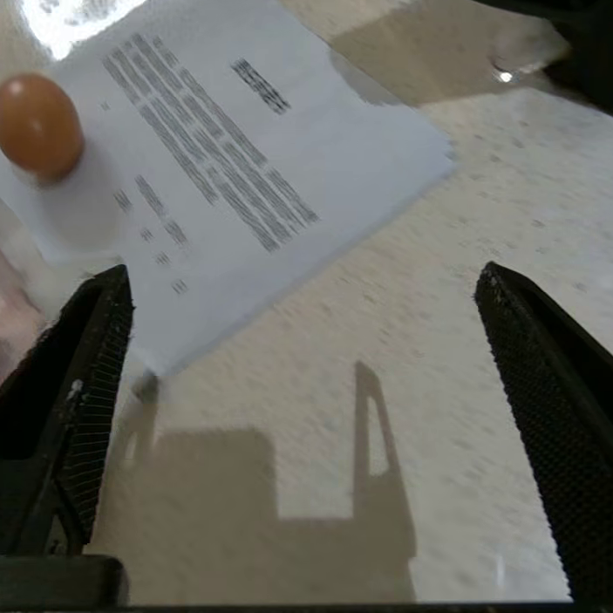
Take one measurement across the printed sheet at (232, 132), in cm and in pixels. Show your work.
Physical span ≈ 16.3 cm
Edge pixels: (59, 262), (335, 56)
Span in the image = √((335 - 59)² + (262 - 56)²) = 344 px
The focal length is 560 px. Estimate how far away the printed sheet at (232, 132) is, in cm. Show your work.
Depth = focal length · physical span / span in the image = 560 · 16.3 / 344 = 26.5 cm
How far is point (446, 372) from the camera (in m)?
0.210
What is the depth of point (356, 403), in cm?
21.5
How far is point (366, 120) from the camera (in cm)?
25.1
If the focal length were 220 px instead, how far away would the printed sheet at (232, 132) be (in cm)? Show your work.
Depth = focal length · physical span / span in the image = 220 · 16.3 / 344 = 10.4 cm
